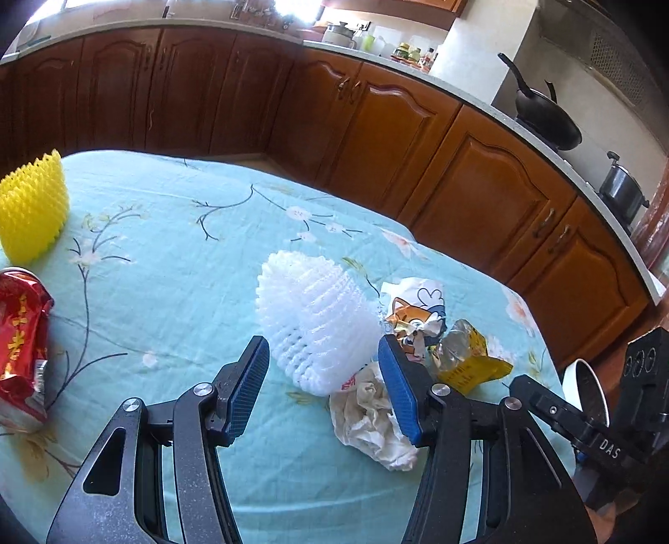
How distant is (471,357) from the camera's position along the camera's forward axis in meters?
0.161

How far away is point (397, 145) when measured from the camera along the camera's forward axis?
82.8cm

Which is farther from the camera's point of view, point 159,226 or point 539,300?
point 539,300

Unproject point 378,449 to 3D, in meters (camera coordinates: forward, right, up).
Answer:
(0.114, 0.030, -0.094)

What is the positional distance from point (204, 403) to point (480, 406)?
92 millimetres

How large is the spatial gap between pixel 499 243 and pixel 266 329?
2.630 ft

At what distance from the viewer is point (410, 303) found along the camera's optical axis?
150 millimetres

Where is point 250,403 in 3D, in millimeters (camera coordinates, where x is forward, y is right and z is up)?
(86, -27, -48)

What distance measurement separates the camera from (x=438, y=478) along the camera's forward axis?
40mm

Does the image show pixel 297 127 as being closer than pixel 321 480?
No

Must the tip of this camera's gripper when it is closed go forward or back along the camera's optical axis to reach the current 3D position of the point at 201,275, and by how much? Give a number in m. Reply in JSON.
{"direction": "forward", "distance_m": 0.051}

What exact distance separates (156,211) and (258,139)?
1279mm

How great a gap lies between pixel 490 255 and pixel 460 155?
0.335m

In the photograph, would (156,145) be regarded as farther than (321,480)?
Yes

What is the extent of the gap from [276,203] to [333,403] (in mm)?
213

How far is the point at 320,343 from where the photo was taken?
0.405 feet

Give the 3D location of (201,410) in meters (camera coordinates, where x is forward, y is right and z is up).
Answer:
(0.065, -0.037, -0.042)

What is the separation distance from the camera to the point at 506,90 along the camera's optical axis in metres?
0.651

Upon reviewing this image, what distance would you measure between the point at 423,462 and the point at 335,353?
0.111 meters

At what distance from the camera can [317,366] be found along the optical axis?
12.5 cm

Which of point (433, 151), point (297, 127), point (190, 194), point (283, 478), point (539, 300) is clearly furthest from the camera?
point (297, 127)

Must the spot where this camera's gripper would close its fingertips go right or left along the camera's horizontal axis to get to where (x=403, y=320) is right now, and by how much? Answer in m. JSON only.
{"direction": "right", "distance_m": 0.048}

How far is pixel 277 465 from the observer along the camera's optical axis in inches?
4.42

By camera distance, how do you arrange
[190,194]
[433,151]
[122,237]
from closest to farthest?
[122,237] → [190,194] → [433,151]

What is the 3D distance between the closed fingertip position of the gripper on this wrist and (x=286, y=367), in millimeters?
30

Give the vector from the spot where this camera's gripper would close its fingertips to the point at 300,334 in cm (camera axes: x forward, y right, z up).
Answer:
(0.1, -1.1, 0.4)

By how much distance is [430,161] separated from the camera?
29.93 inches
